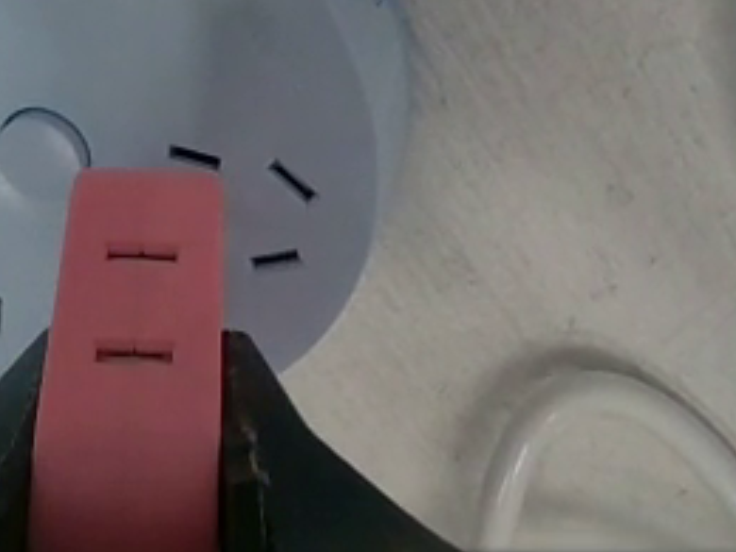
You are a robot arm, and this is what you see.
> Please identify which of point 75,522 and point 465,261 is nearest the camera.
point 75,522
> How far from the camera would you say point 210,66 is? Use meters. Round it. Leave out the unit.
0.15
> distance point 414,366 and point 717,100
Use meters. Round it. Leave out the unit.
0.07
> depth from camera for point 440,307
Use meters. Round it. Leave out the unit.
0.20
